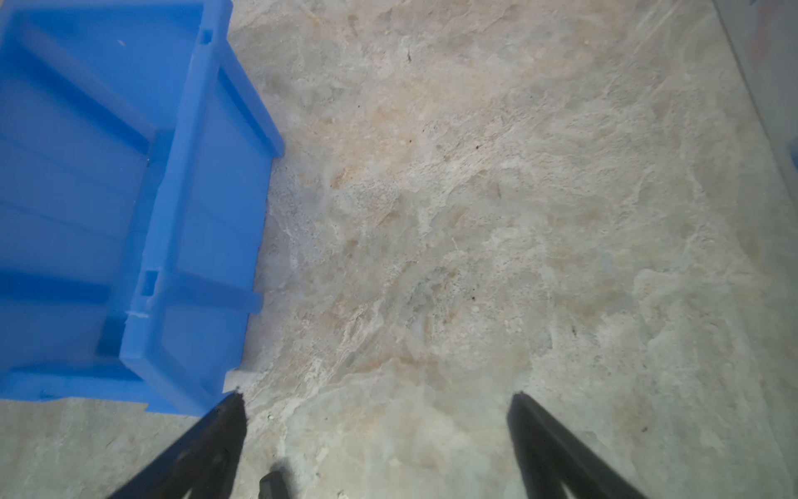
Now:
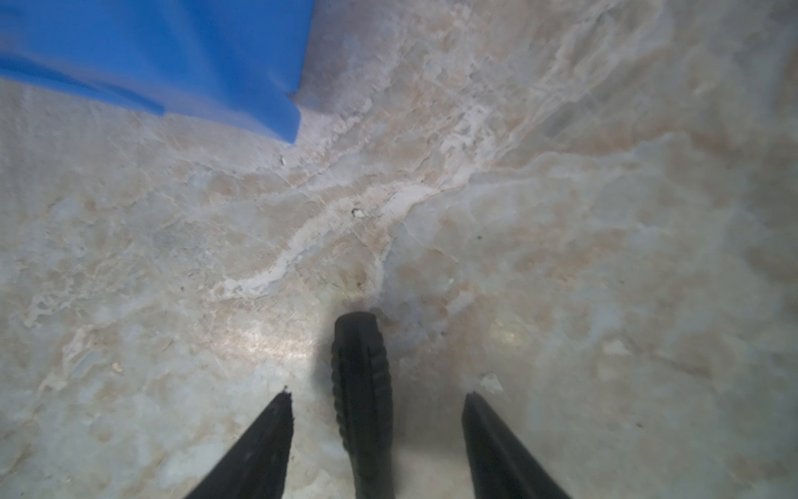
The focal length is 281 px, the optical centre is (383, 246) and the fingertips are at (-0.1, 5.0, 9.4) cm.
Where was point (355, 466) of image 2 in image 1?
out of view
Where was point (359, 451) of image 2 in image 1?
out of view
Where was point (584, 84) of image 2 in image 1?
[356, 344]
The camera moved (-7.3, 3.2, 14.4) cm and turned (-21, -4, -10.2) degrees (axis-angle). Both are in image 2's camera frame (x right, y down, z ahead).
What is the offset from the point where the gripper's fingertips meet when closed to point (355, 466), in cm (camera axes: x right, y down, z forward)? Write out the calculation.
In image 1: out of view, so can't triangulate
Depth ≈ 9.9 cm
Right of the camera ≈ -1.0 cm
Down from the camera ≈ 7.3 cm
From the fingertips = (right, down, depth) - fingertips = (-1.0, 7.3, 9.9) - (-0.1, 5.0, 9.4) = (-0.9, 2.3, 0.5) cm
Would the fingertips close on that exact spot? no
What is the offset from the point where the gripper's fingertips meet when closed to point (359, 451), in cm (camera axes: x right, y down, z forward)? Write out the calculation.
In image 1: out of view, so can't triangulate
Depth ≈ 9.6 cm
Right of the camera ≈ -0.8 cm
Down from the camera ≈ 6.6 cm
From the fingertips = (right, down, depth) - fingertips = (-0.8, 6.6, 9.6) - (-0.1, 5.0, 9.4) = (-0.7, 1.6, 0.2) cm
Would the fingertips close on that exact spot? maybe
